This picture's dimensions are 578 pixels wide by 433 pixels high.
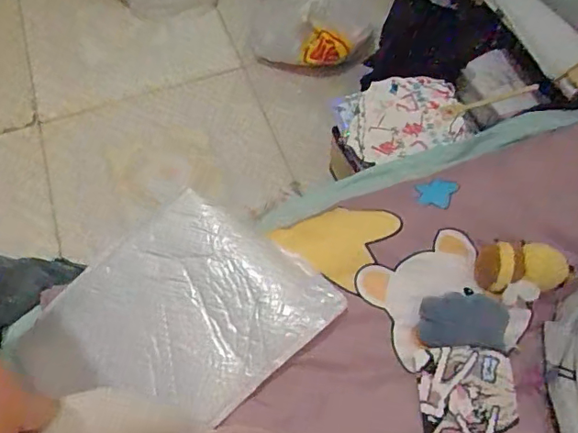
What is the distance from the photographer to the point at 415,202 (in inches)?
30.03

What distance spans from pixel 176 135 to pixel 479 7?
69.4 cm

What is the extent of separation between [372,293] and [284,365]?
150 mm

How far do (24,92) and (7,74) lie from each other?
8.6 cm

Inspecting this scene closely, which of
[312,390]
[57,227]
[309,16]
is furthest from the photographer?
[309,16]

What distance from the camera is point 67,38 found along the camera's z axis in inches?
55.01

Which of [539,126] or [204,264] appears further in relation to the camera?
[539,126]

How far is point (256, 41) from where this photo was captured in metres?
1.289

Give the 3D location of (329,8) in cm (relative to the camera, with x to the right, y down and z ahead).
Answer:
(9.2, -47.0, 118.3)

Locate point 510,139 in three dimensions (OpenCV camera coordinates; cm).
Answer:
(39.5, -13.7, 93.3)

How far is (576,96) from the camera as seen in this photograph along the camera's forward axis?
3.014 feet

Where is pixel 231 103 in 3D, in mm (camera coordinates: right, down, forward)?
(-140, -277, 1280)

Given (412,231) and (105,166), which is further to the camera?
(105,166)

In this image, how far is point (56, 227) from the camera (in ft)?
3.594

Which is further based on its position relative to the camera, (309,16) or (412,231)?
(309,16)

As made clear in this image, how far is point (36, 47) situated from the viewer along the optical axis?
1.379 metres

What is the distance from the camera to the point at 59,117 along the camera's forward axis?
1234mm

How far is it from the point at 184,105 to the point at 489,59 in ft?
2.246

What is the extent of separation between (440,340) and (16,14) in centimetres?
139.6

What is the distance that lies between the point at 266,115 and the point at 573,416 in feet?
2.979

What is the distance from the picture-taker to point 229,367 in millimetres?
643

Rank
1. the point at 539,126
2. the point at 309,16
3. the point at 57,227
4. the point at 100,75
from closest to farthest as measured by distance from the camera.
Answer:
1. the point at 539,126
2. the point at 57,227
3. the point at 309,16
4. the point at 100,75

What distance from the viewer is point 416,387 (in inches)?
25.29
